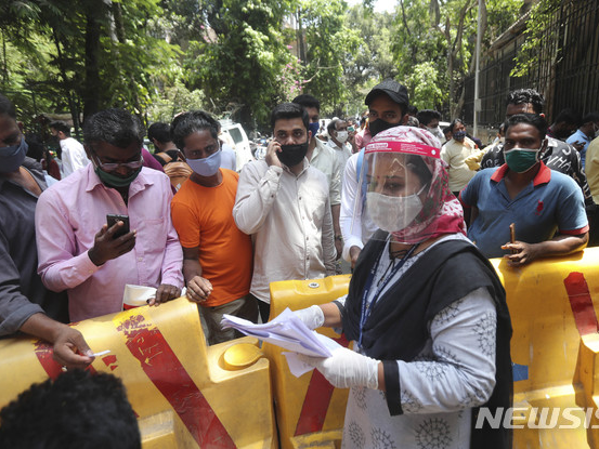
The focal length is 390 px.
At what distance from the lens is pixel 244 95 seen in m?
18.9

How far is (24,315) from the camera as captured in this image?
1702 millimetres

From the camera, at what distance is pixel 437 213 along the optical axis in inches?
56.3

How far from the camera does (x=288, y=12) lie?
18.1m

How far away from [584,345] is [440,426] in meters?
1.56

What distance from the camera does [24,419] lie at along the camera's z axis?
0.86 meters

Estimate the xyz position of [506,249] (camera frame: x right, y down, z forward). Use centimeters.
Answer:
(131, 16, 248)

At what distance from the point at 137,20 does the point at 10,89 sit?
8.35 feet

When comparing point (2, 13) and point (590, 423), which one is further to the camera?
point (2, 13)

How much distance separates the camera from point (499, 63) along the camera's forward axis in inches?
568

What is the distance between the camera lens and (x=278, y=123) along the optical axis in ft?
9.11

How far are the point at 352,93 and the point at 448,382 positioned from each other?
49.6 m

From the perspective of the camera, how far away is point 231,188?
2795mm

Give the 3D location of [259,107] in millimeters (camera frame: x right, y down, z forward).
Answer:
(-1966, -5722, 18839)

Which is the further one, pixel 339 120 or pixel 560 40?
pixel 560 40

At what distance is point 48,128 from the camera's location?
8884 mm

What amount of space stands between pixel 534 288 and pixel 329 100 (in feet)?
85.3

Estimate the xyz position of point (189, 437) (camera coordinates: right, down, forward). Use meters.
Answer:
(-0.58, 1.11, 2.00)

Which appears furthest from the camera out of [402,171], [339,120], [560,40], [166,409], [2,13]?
[560,40]

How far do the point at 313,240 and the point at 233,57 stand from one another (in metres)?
16.6

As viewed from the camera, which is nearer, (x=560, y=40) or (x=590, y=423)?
(x=590, y=423)

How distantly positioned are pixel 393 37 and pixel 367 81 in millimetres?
28194

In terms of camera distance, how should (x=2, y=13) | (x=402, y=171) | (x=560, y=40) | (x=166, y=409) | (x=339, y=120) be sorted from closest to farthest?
1. (x=402, y=171)
2. (x=166, y=409)
3. (x=2, y=13)
4. (x=339, y=120)
5. (x=560, y=40)
